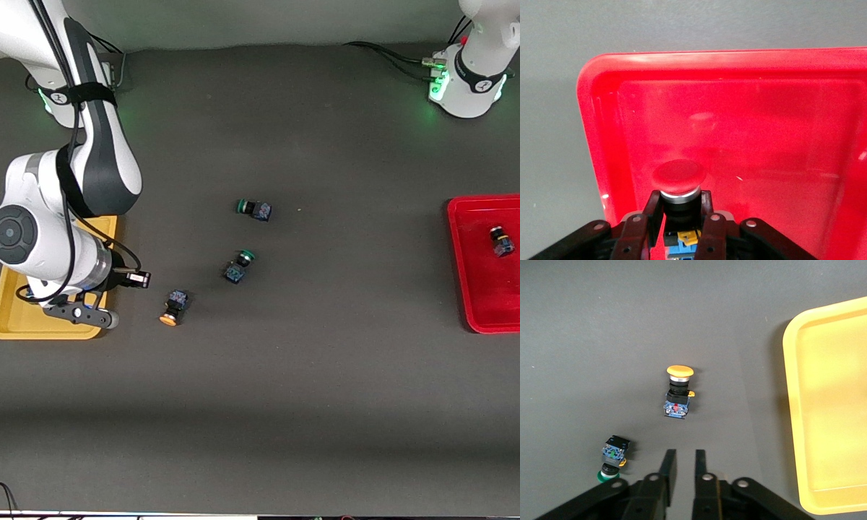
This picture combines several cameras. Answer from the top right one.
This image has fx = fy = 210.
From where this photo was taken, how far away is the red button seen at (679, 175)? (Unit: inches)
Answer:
6 inches
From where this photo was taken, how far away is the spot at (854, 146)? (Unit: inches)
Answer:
7 inches
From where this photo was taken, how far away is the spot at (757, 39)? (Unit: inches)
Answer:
7 inches
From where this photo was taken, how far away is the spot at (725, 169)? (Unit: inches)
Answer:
8 inches
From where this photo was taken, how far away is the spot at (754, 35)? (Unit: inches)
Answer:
7 inches
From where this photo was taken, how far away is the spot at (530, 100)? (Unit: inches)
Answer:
9 inches
